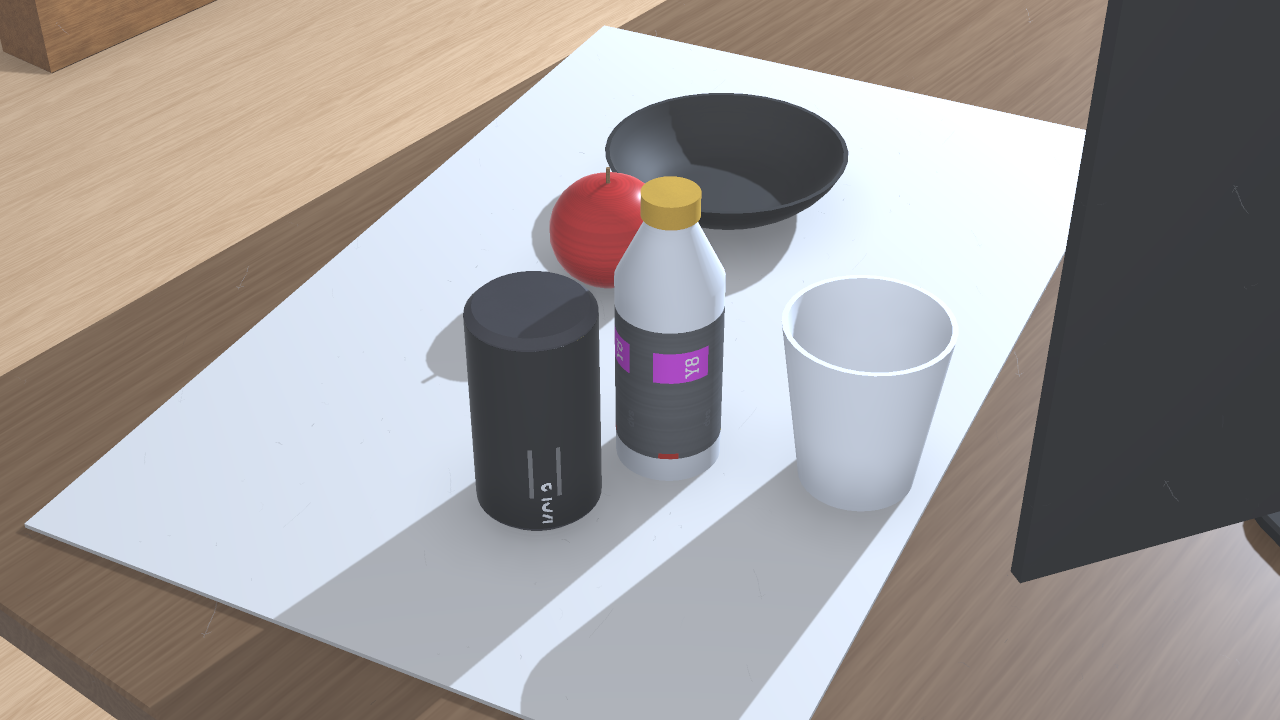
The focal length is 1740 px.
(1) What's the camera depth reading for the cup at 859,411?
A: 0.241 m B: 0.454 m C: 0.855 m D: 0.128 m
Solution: C: 0.855 m
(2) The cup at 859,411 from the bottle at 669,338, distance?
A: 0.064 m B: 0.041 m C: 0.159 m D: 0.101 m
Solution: D: 0.101 m
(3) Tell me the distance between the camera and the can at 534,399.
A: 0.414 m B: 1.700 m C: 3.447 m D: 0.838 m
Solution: D: 0.838 m
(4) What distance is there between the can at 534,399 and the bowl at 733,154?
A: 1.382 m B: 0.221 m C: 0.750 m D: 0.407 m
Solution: D: 0.407 m
